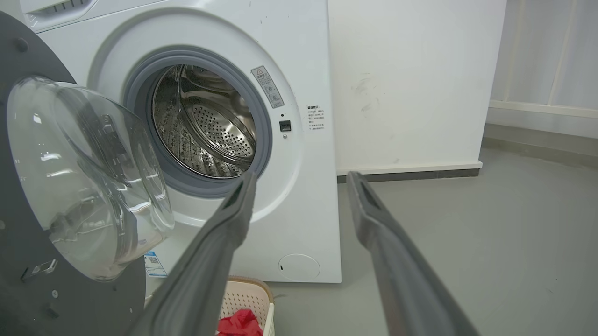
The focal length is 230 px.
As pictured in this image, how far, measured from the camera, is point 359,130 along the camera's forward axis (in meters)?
1.04

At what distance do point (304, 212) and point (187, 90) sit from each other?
65.9cm

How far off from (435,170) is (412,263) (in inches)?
46.33

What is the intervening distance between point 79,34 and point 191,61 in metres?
0.23

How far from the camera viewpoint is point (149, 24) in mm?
421

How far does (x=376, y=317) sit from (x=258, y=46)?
26.51 inches

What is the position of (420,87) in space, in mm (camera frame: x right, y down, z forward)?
(516, -321, 939)

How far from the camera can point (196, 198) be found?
588 mm

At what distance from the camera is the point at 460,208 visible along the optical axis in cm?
89.4

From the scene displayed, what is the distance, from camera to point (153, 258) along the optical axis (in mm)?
684

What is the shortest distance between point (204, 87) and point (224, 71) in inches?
18.40

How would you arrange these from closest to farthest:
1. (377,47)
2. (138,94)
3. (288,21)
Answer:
(288,21), (138,94), (377,47)

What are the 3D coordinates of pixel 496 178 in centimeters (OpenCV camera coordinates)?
(93.6, 5.8, 104.0)

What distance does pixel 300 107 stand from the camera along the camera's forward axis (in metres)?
0.44

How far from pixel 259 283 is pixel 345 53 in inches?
34.02

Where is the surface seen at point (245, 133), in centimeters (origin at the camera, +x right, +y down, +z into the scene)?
(-19.4, -12.7, 90.2)

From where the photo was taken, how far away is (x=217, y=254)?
0.07m

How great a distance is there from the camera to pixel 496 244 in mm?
718

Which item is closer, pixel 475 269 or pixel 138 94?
pixel 138 94

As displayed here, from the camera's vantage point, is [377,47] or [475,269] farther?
[377,47]

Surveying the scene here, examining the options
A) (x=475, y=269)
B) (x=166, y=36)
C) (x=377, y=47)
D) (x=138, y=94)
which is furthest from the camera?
(x=377, y=47)

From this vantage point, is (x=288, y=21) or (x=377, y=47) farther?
(x=377, y=47)

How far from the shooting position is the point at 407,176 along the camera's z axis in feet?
3.62
